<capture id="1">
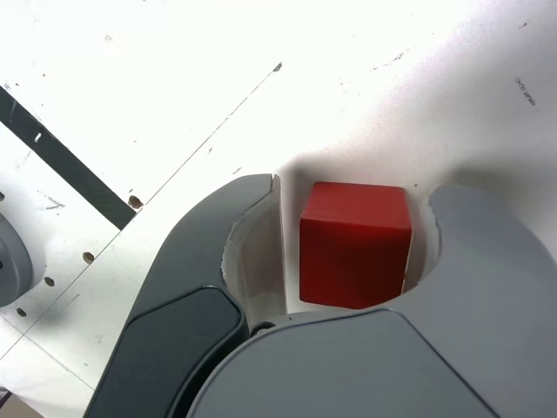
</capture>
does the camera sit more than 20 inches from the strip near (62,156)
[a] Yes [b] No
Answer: b
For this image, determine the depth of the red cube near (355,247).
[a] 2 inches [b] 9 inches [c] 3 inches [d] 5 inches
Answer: d
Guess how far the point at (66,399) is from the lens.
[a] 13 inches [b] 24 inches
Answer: a
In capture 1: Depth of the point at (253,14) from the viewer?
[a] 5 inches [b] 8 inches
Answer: a
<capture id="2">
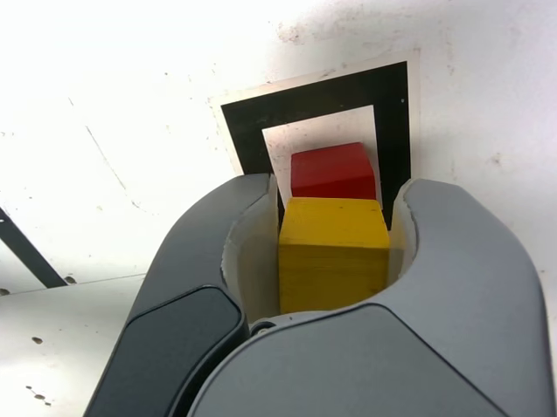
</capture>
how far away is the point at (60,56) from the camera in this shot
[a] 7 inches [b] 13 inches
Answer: a
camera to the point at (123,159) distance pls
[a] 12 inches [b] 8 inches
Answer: b
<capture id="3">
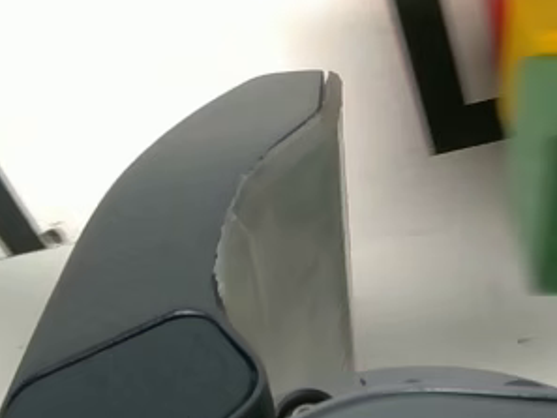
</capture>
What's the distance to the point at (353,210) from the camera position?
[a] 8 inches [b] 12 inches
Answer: b
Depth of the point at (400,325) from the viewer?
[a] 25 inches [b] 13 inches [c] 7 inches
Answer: b
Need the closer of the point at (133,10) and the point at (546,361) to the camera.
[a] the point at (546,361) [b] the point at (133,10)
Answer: b
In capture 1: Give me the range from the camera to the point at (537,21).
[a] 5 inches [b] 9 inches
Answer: a
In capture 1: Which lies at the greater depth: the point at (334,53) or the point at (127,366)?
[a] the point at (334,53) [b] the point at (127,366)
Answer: a
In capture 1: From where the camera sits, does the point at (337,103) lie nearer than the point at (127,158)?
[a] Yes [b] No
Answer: a
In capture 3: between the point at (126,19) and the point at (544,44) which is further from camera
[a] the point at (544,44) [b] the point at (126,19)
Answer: b
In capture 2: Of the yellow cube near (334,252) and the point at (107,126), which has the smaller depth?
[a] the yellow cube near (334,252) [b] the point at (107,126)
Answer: a
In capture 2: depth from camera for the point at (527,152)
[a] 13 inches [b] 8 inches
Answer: b
